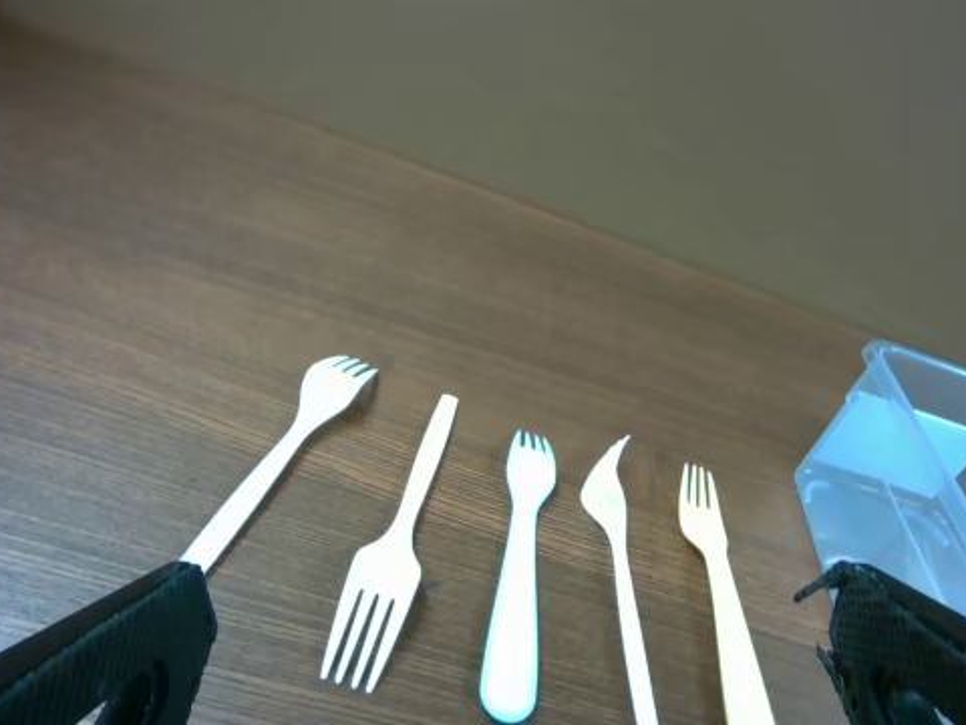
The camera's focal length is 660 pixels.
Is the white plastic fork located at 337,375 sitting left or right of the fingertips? left
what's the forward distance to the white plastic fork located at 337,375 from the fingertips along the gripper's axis 22.7 centimeters
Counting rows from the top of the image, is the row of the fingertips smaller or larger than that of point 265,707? smaller
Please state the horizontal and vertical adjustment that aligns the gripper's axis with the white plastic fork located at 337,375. left: 9.6 centimeters / down: 8.1 centimeters
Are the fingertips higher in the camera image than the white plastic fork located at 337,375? no
